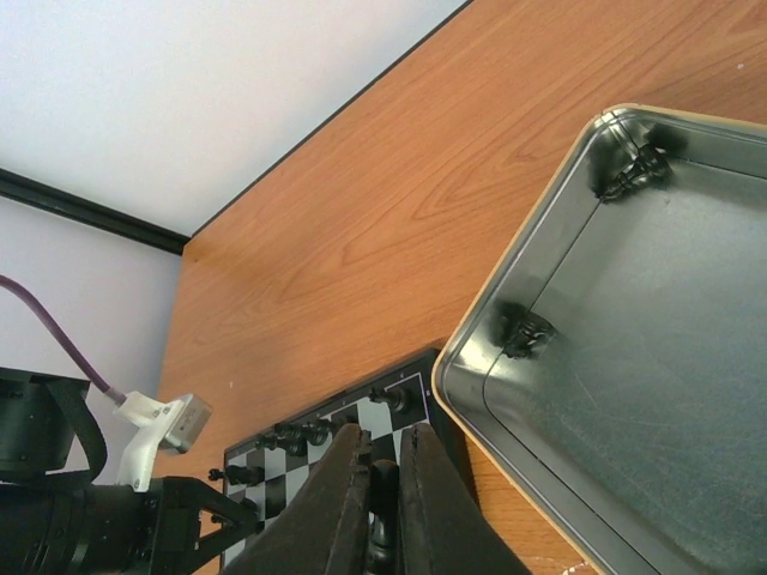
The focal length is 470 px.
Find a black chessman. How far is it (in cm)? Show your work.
Position in the image: (396, 398)
Opposite edges: (370, 400), (409, 400)
Apparent span = 409 − 370 = 39 px
True span ≈ 2.8 cm
Distance = focal length × true span / apparent span = 470 × 2.8 / 39 = 33.7 cm
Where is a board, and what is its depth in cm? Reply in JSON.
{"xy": [285, 472], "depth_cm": 39.5}
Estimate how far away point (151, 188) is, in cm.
72.7
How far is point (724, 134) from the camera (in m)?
0.201
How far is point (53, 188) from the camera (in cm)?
71.4
